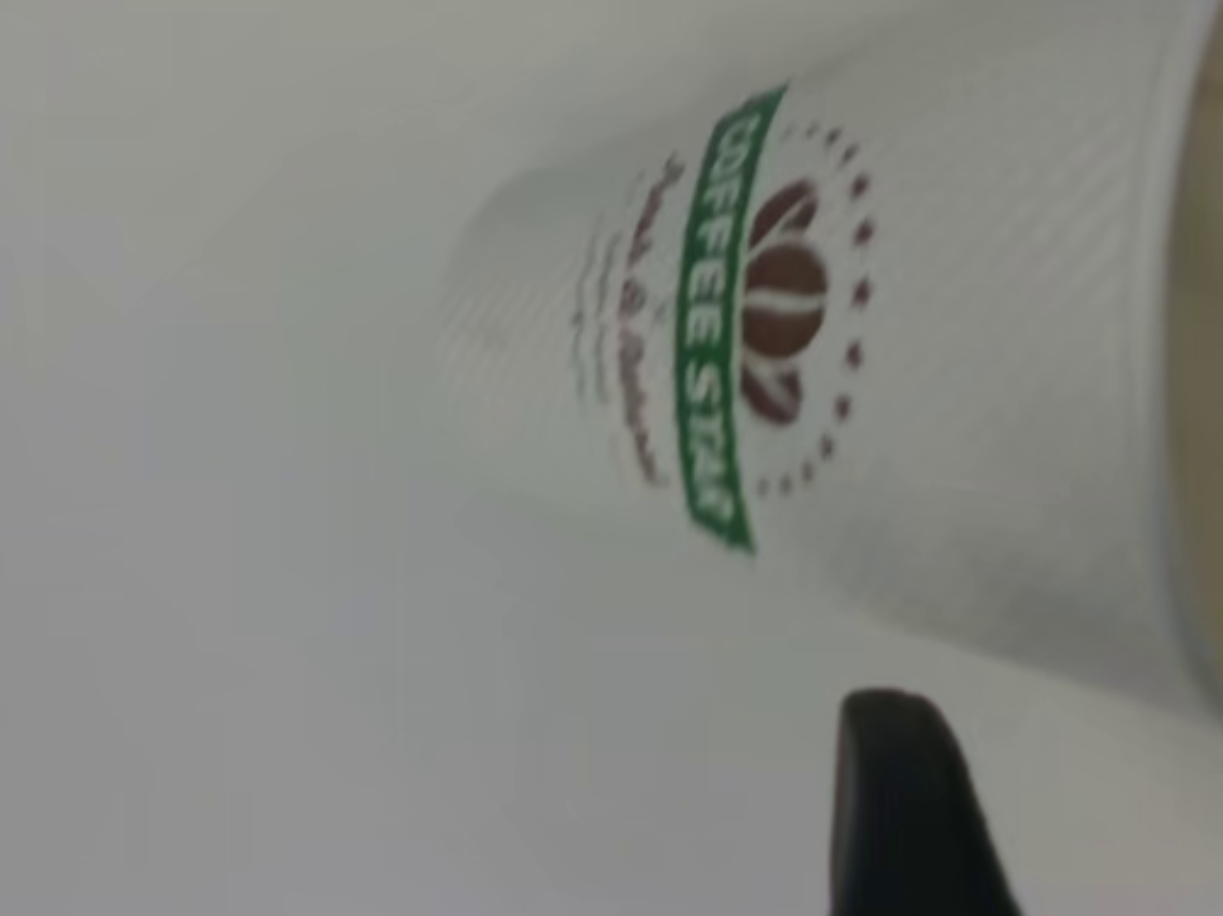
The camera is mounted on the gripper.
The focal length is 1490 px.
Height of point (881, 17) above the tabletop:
0 mm
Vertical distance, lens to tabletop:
241 mm
